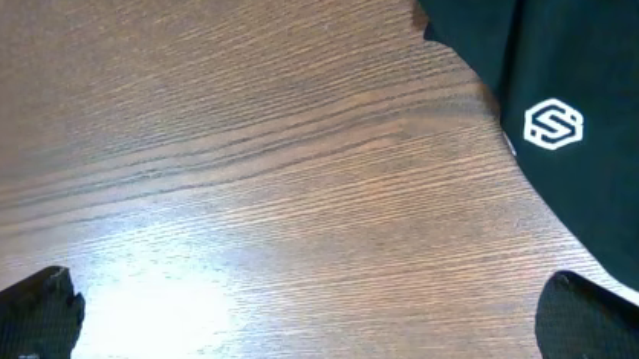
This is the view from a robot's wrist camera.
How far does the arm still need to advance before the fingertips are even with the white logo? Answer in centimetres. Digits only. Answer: 10.7
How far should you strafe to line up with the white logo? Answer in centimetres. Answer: right: 9.8
